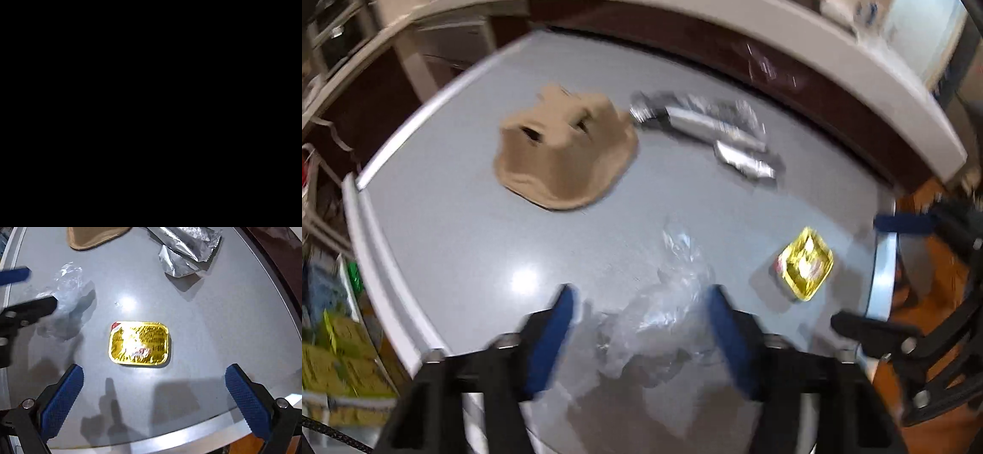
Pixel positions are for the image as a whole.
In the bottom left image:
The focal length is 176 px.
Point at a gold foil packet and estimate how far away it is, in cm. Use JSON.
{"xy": [139, 343], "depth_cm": 13.9}
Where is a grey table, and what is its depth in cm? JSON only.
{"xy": [221, 312], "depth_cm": 15.9}
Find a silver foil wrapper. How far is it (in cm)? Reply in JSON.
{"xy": [178, 237], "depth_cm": 17.5}
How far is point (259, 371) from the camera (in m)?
0.13
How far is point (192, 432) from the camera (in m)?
0.12
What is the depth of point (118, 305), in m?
0.17
